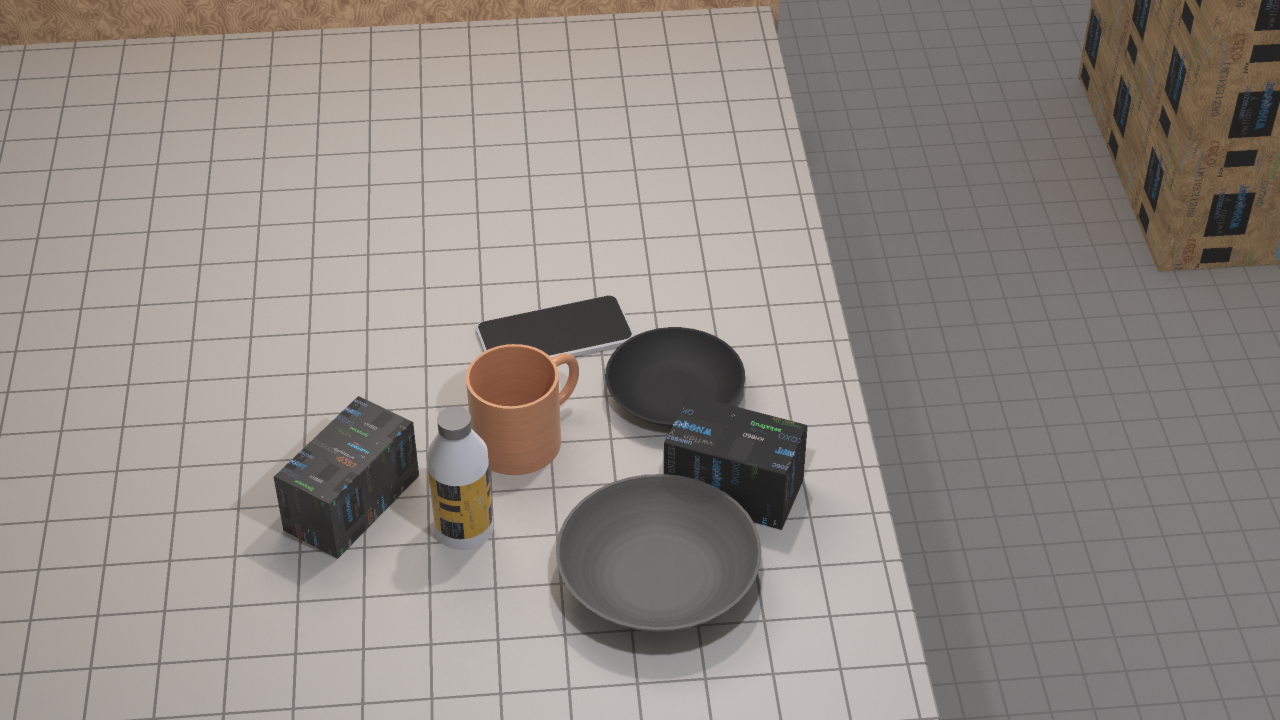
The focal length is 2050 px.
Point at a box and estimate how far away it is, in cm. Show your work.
Location: (739, 456)
Opposite edges: (664, 442), (802, 479)
Size in the image = √((802 − 664)² + (479 − 442)²) = 143 px
Physical size ≈ 13.6 cm
Depth = focal length × physical size ÷ size in the image = 2050 × 13.6 ÷ 143 = 195.0 cm
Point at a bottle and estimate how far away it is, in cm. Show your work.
Location: (459, 482)
Opposite edges: (429, 480), (489, 475)
Size in the image = √((489 − 429)² + (480 − 475)²) = 60 px
Physical size ≈ 5.5 cm
Depth = focal length × physical size ÷ size in the image = 2050 × 5.5 ÷ 60 = 187.9 cm
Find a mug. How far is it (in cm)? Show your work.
Location: (523, 426)
Opposite edges: (502, 473), (528, 346)
Size in the image = √((528 − 502)² + (473 − 346)²) = 130 px
Physical size ≈ 12.5 cm
Depth = focal length × physical size ÷ size in the image = 2050 × 12.5 ÷ 130 = 197.1 cm
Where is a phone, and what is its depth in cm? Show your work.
Location: (561, 328)
Opposite edges: (482, 348), (626, 318)
Size in the image = √((626 − 482)² + (348 − 318)²) = 147 px
Physical size ≈ 15.2 cm
Depth = focal length × physical size ÷ size in the image = 2050 × 15.2 ÷ 147 = 212.0 cm
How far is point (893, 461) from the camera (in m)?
3.054
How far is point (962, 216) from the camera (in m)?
3.467
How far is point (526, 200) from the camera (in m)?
2.265
